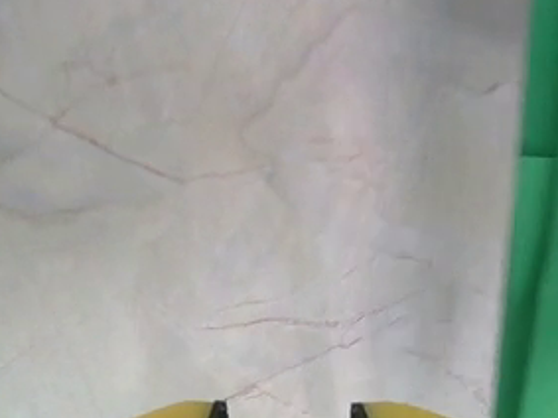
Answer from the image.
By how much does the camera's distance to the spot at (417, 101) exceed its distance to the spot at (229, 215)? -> about 0.038 m
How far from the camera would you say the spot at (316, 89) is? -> about 0.181 m
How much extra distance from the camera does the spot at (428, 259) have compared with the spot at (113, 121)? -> about 0.067 m
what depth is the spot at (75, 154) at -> about 0.143 m
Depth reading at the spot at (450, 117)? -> about 0.216 m
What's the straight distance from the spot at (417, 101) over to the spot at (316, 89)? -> about 0.037 m
